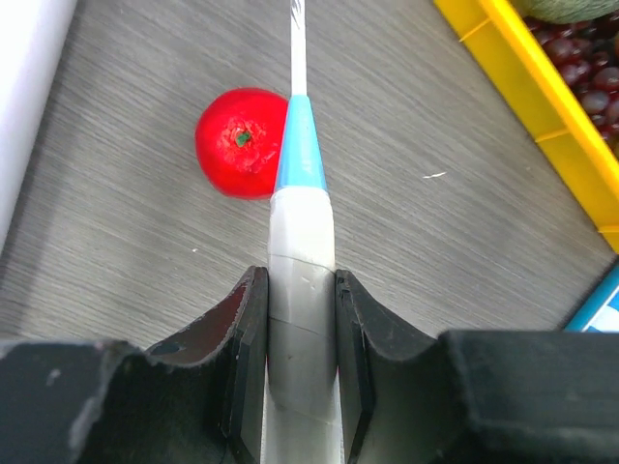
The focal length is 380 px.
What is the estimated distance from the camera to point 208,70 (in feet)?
0.944

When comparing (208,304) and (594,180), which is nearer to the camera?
(208,304)

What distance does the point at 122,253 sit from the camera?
0.267 m

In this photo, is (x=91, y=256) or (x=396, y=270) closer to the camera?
(x=91, y=256)

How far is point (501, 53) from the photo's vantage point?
32.9cm

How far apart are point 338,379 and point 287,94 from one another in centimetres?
24.4

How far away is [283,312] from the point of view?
0.130 m

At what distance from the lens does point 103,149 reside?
0.264m

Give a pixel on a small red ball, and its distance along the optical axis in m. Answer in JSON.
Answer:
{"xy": [242, 142], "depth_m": 0.228}

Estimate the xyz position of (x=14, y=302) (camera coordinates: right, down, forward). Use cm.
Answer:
(-19.5, 4.5, 24.6)

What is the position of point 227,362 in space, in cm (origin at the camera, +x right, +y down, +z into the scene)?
(-1.6, 2.5, 7.3)

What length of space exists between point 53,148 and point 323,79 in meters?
0.207

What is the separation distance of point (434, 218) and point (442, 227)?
0.011m

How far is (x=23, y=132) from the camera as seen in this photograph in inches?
8.62

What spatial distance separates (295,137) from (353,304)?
3.06 inches

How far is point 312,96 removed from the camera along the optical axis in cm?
31.3

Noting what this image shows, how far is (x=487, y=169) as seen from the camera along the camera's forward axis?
14.37 inches

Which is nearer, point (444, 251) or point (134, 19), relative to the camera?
point (134, 19)
